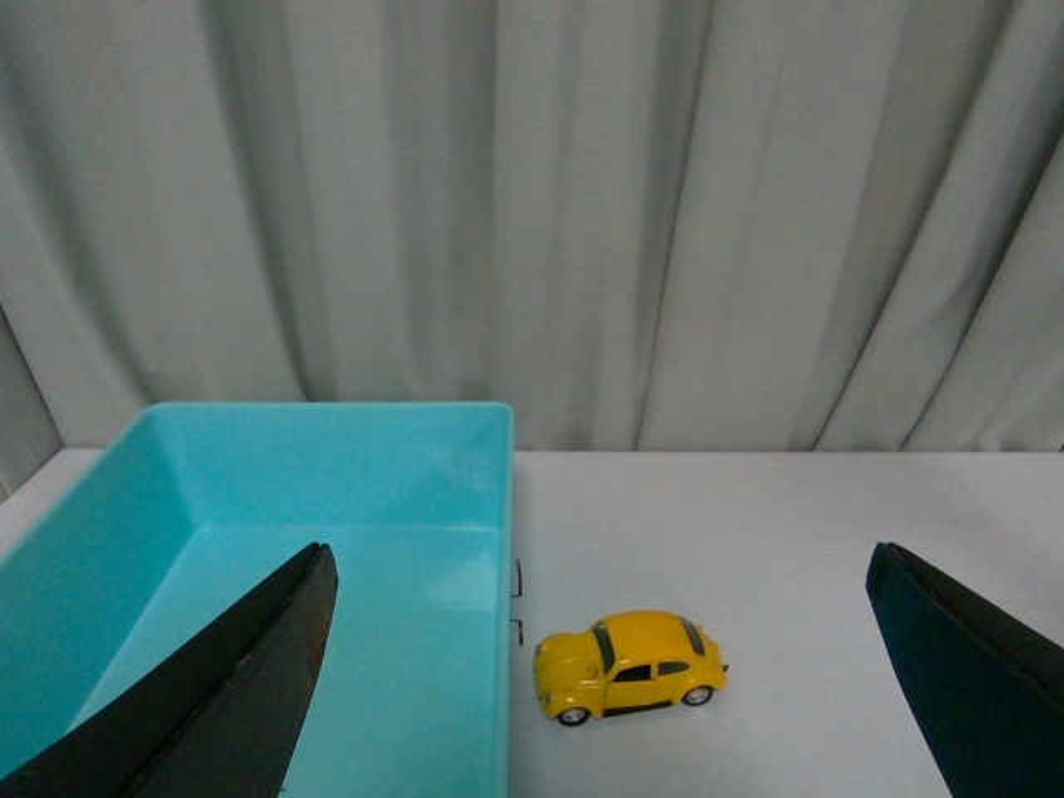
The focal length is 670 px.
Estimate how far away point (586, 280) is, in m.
0.480
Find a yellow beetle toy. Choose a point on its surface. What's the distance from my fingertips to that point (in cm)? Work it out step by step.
Where the fingertips would meet: pixel (589, 548), depth ≈ 10.2 cm
Yellow beetle toy: pixel (629, 665), depth ≈ 34.3 cm
Ahead = object depth − fingertip depth = 34.3 − 10.2 = 24.1 cm
Right of the fingertips ≈ 4.2 cm
Down from the fingertips ≈ 11.2 cm
Distance = √(ahead² + right² + down²) = √(24.1² + 4.2² + 11.2²) = 26.9 cm
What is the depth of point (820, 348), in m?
0.516
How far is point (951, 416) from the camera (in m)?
0.553
